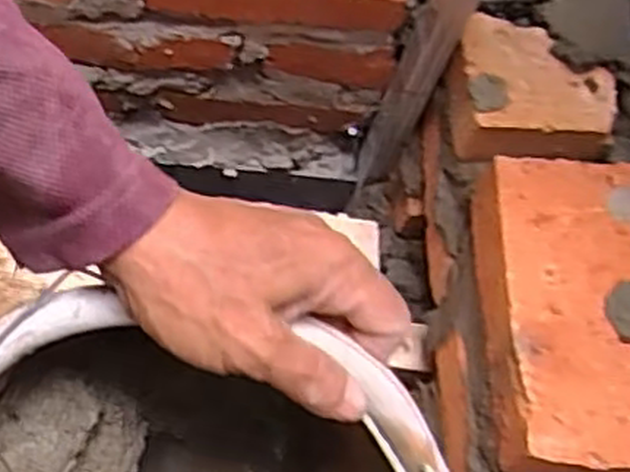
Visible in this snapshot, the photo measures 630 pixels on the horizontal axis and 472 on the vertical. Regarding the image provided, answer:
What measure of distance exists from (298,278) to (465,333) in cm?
27.1

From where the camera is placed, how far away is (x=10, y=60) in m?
0.270

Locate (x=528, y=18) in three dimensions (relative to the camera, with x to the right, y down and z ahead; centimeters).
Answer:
(14.8, -15.7, 63.4)

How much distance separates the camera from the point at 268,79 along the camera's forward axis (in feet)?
2.208

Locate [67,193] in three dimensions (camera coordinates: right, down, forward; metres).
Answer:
(-0.088, -0.015, 0.283)

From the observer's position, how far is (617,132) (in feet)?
1.915

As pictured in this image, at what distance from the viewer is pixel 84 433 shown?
15.26 inches

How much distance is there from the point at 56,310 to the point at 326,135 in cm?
45.2

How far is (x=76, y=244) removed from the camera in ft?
0.968

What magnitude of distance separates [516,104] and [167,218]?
337mm

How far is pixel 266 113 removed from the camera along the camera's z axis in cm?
70.9

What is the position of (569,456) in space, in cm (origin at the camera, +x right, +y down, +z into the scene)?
(13.0, 11.7, 46.9)

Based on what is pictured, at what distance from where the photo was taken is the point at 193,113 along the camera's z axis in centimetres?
70.1

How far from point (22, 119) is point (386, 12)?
388 mm

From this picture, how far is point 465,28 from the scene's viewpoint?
0.589m

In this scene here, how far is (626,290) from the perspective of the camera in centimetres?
51.4

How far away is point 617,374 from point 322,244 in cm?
24.7
